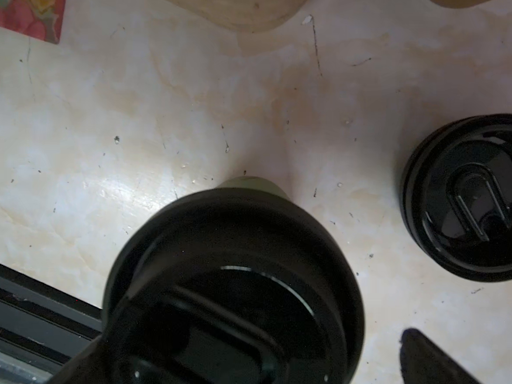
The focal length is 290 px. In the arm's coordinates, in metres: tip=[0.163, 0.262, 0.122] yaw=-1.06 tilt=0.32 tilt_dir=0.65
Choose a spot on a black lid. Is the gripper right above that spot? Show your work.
Black lid: at (492, 185)
Going straight down, the gripper lands at: (261, 349)
Gap right in the image ~ 0.139 m
Gap up in the image ~ 0.037 m
Image right, in the arm's axes = (cos(yaw), sin(yaw)) = (cos(-1.06), sin(-1.06)) = (0.489, -0.872)
Image up, in the arm's axes = (-sin(yaw), cos(yaw)) = (0.872, 0.489)
Move = gap right * image right + gap up * image up = 0.139 * (0.489, -0.872) + 0.037 * (0.872, 0.489) = (0.100, -0.103) m
New position = tip + move = (0.163, 0.262) + (0.100, -0.103) = (0.263, 0.159) m
Length of the move = sqrt(0.100**2 + (-0.103)**2) = 0.144 m
Lined up (within 0.02 m)? 0.144 >= 0.02, so no
